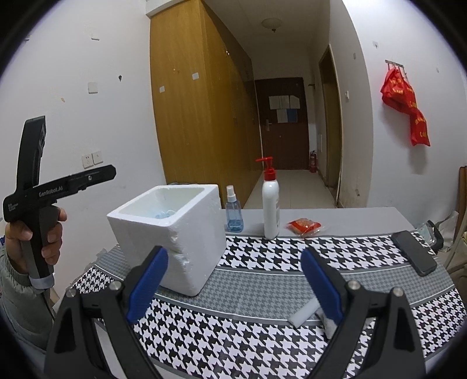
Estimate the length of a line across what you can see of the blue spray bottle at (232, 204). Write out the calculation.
Real size: about 13.3 cm
Edges: (231, 185), (235, 232)
Size in pixels = sqrt((235 - 231)^2 + (232 - 185)^2) = 47 px
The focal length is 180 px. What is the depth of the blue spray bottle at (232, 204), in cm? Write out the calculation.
Depth = focal length * real size / size in pixels = 180 * 13.3 / 47 = 50.9 cm
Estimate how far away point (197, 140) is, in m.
1.471
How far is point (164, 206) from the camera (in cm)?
42.5
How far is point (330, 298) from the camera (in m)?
0.066
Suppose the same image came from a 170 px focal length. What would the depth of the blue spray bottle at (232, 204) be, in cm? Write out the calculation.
Depth = focal length * real size / size in pixels = 170 * 13.3 / 47 = 48.1 cm
